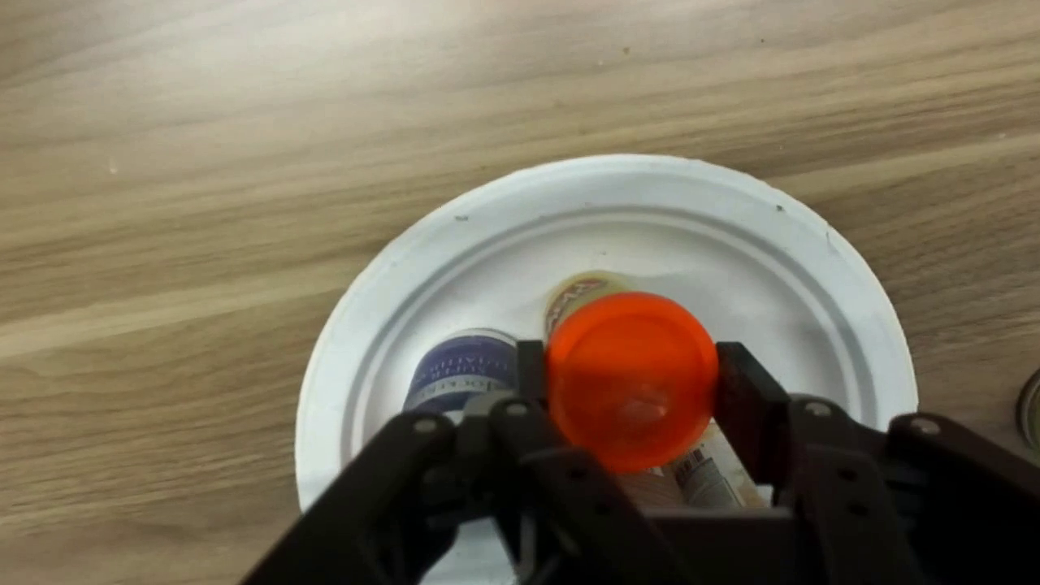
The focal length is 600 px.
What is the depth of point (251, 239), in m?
0.205
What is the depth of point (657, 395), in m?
0.159
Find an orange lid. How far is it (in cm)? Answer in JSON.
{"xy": [630, 356], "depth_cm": 15.7}
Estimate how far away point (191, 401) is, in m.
0.223
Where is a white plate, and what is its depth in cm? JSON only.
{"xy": [669, 220], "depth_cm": 19.0}
